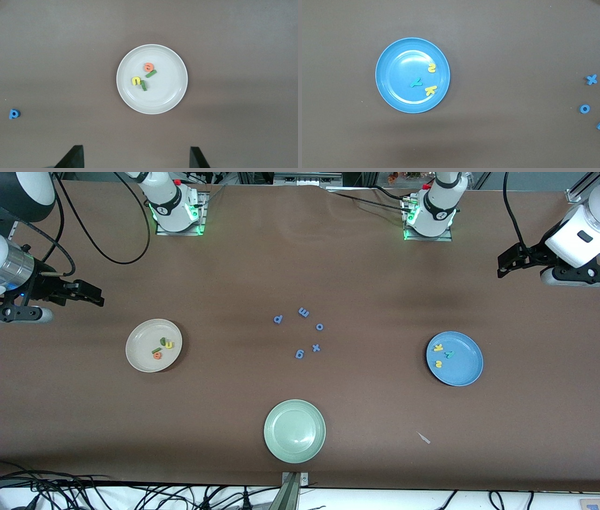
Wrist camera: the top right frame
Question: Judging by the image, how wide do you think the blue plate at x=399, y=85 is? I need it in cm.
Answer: About 20cm

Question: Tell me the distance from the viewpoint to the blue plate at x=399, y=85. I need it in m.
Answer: About 0.58m

